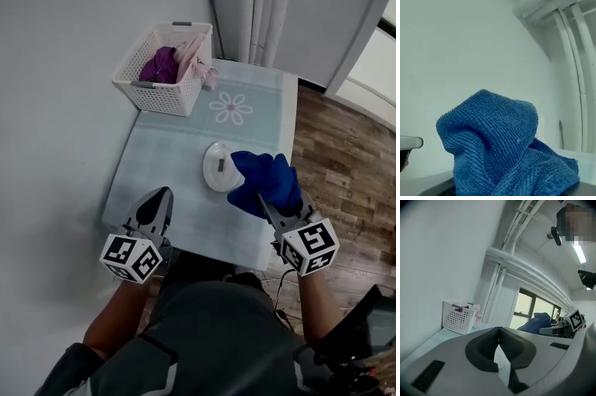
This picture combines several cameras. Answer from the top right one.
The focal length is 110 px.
Point column 549, row 29 is at a depth of 125.9 cm.
The z-distance from the camera to point column 434, row 131 is 52.1 cm.
The actual distance between point column 536, row 107 and point column 467, row 58 is close to 75.1 cm.
From where the picture was taken, point column 467, row 58 is about 69.5 cm away.
Point column 536, row 107 has a depth from the camera of 104.4 cm.
The vector from point column 588, row 134 to point column 549, row 29 has a length of 130.7 cm.
